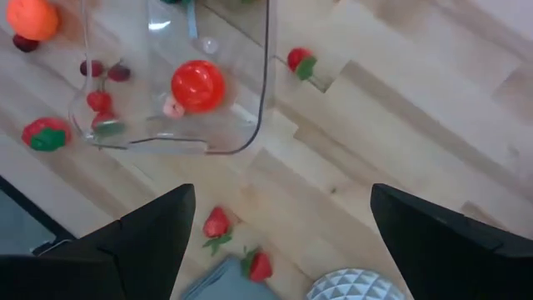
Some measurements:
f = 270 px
Prompt: False or true: from the camera, it is false that the cherry at pixel [27, 45] is left of the small red strawberry at pixel [301, 58]?
Response: false

Prompt: Counting pixel columns from the left edge, does the red pepper-like fruit at pixel [47, 134] come after the middle column?
Response: no

Prompt: After turning the picture upside down, would the small red strawberry at pixel [301, 58] end up nearer the top edge than the red pepper-like fruit at pixel [47, 134]?
Response: no

Prompt: In a horizontally flipped copy of this photo, which side would the red pepper-like fruit at pixel [47, 134] be on compared with the small red strawberry at pixel [301, 58], right or left?
Response: right

